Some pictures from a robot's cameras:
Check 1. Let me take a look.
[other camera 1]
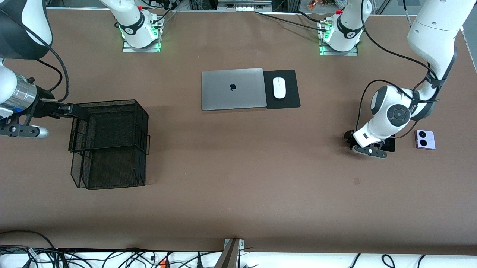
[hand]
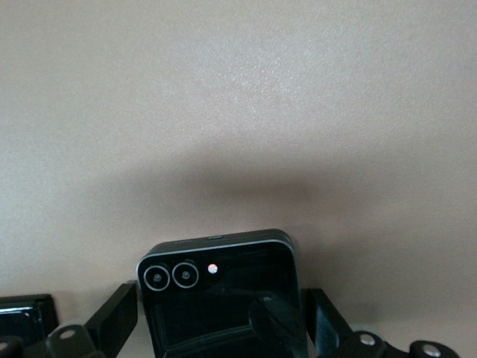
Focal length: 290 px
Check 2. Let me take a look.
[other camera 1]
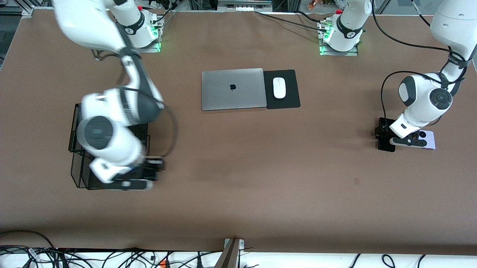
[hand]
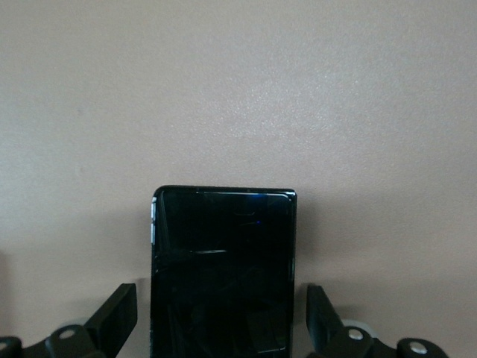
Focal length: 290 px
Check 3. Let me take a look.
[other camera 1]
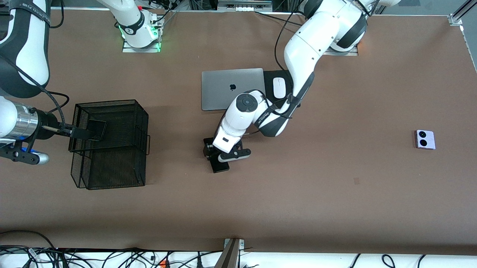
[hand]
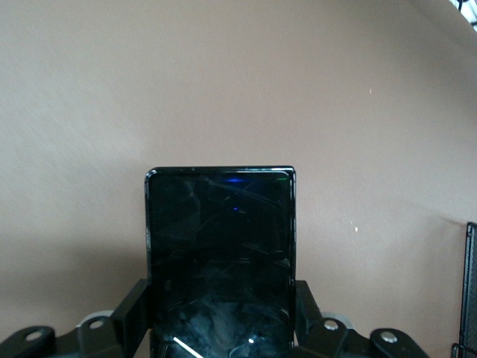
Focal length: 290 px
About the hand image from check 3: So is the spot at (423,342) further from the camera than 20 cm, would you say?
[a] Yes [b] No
[a]
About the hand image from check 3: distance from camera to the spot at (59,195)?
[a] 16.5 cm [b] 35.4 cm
[a]
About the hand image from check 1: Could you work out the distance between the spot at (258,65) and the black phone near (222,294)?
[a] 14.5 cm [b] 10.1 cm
[b]
